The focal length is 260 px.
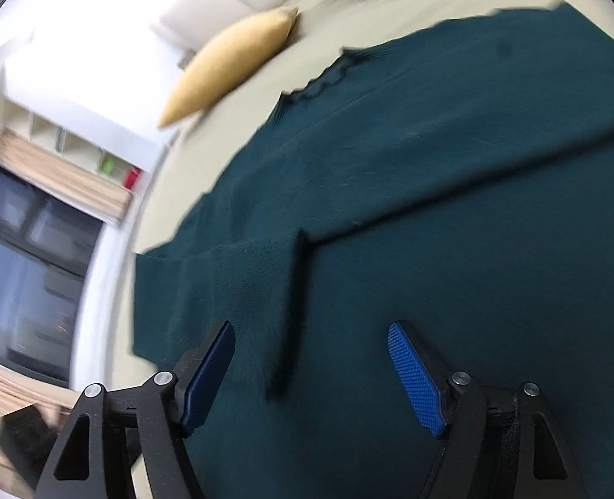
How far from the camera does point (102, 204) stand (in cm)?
191.6

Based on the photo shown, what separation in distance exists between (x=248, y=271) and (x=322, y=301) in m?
0.058

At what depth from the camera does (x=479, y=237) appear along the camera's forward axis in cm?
9.3

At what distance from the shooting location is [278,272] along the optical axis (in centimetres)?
15.1

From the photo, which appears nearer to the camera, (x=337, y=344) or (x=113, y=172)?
(x=337, y=344)

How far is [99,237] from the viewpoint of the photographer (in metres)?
2.001

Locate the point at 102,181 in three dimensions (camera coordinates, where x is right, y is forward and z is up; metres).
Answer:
(-1.968, 1.910, 0.676)

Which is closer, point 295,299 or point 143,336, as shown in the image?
point 295,299

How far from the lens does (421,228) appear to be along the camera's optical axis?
11.4 centimetres

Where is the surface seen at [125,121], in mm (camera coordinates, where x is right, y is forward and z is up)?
(-1490, 1595, 1067)

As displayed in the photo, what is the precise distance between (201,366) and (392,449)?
0.084 m

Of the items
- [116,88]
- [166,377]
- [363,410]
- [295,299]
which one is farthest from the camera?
[116,88]

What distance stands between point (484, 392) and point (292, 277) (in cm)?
11.1

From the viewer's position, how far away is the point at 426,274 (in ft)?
0.344

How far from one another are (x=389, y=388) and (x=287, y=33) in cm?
63.5

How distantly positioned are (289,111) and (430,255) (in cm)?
21.3

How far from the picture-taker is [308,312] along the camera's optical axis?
138mm

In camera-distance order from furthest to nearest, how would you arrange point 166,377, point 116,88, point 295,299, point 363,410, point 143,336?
point 116,88
point 143,336
point 295,299
point 363,410
point 166,377

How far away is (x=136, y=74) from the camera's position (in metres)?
1.420

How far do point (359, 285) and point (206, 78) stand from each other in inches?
21.71

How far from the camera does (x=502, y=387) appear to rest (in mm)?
66

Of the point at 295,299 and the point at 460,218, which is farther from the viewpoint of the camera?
the point at 295,299

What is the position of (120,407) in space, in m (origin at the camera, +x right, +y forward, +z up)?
(-0.059, 0.056, -0.048)
